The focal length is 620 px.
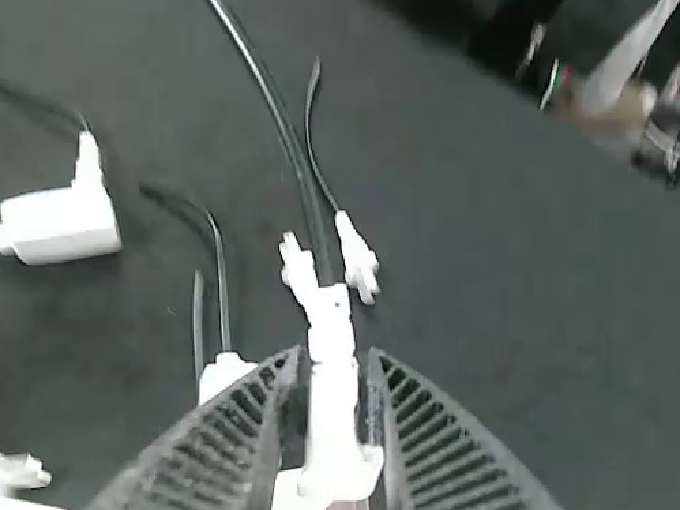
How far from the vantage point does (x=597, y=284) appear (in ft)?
1.220

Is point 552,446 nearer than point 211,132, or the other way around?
point 552,446

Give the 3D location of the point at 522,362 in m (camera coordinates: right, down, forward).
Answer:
(0.102, 0.060, 0.340)

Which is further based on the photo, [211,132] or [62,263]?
[211,132]

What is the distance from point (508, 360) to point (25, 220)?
25.9 centimetres

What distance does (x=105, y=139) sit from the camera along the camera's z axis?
359 mm

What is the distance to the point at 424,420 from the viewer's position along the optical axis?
0.108 m

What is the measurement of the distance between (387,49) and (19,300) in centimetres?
27.7

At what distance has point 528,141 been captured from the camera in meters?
0.414

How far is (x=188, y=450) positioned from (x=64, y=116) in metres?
0.314

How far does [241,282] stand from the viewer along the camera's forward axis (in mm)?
334

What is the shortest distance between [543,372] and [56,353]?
0.251 m

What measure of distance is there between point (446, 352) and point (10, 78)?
11.52 inches

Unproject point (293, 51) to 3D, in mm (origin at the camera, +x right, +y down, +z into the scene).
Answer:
(-30, -135, 414)

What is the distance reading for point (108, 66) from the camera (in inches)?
15.06

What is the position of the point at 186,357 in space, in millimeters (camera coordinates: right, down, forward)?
(-76, 51, 311)

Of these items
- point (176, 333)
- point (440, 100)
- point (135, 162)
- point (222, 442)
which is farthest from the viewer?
point (440, 100)

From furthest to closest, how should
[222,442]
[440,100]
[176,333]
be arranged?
[440,100]
[176,333]
[222,442]

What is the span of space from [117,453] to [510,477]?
240 mm

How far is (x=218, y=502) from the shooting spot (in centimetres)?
8.9

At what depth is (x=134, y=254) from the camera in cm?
33.1

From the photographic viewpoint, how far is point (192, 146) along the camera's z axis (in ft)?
1.204
